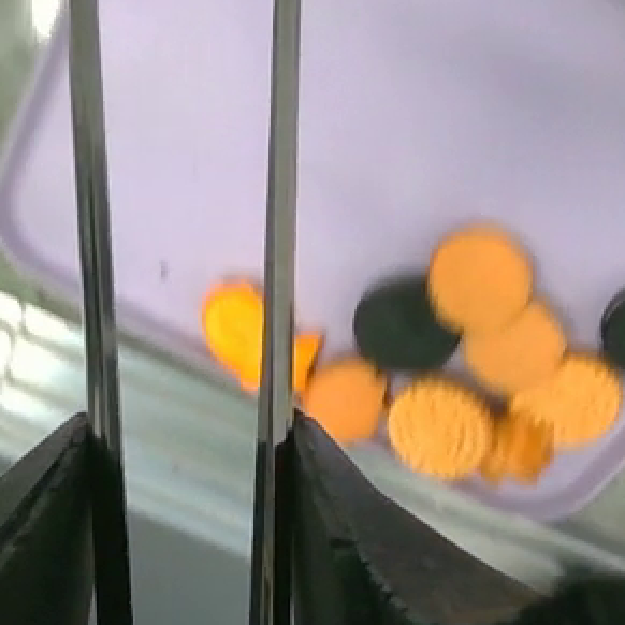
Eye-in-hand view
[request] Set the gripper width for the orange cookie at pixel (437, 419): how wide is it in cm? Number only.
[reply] 4.5
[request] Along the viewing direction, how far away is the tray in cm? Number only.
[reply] 32.1
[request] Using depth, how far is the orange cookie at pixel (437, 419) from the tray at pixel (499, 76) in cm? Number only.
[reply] 14.7
